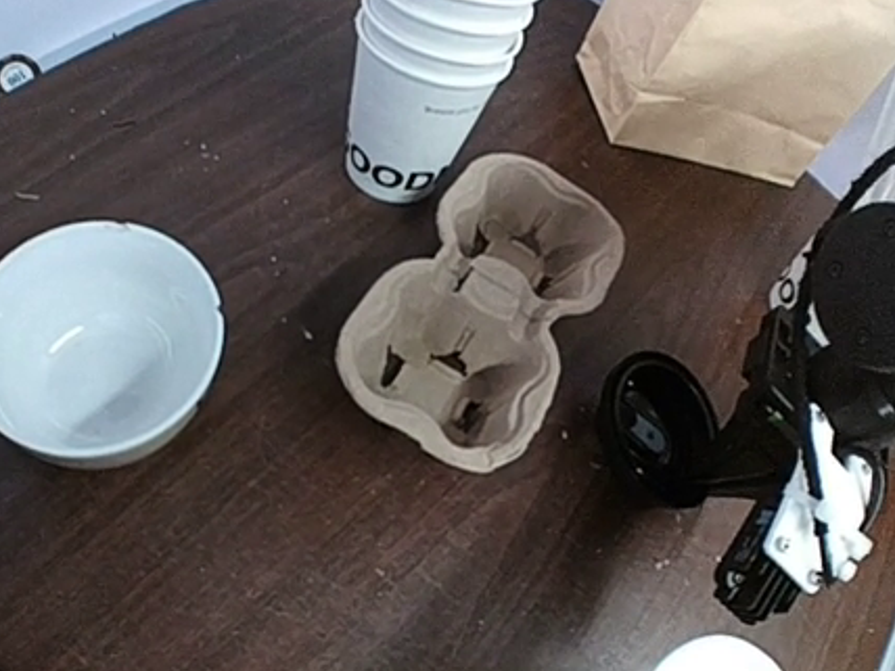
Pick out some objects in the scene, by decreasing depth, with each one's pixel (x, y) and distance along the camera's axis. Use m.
1. cardboard cup carrier: [454, 352]; 0.378 m
2. white paper cup: [406, 124]; 0.358 m
3. white paper cup: [396, 47]; 0.315 m

